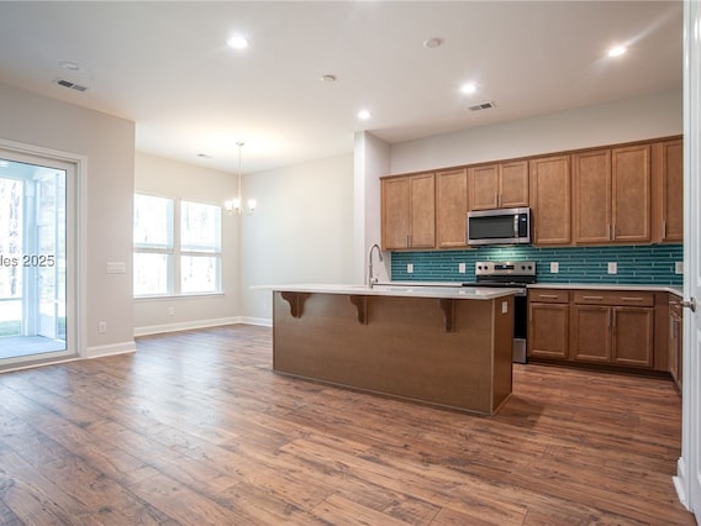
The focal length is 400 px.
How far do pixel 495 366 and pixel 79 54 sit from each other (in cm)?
448

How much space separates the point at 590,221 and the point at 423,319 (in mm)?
2673

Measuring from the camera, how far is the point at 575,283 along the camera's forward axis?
4810mm

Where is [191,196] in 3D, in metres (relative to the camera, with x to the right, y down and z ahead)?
(-2.94, -1.22, 7.40)

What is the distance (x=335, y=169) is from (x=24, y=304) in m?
4.69

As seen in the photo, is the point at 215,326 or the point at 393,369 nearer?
the point at 393,369

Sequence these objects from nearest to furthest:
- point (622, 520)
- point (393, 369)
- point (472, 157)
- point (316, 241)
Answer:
point (622, 520)
point (393, 369)
point (472, 157)
point (316, 241)

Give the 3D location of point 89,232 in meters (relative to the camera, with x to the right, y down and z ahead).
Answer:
(-3.22, -0.37, 4.94)

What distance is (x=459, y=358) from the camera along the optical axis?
3051mm

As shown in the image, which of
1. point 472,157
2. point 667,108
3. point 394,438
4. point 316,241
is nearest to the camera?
point 394,438

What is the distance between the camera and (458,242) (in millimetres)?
5369

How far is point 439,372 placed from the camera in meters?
3.13

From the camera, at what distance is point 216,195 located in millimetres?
7838

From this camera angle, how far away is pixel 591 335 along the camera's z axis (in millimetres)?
4287

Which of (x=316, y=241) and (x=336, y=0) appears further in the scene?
(x=316, y=241)

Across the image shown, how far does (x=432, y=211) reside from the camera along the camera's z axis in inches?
219

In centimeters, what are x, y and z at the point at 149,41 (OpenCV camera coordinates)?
(-171, -189, 341)

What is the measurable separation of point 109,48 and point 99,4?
67cm

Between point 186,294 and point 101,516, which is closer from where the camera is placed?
point 101,516

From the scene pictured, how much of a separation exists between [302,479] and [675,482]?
186 centimetres

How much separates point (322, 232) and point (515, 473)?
536 centimetres

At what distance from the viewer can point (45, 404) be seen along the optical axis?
3.25 m

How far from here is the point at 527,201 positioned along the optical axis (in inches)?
192
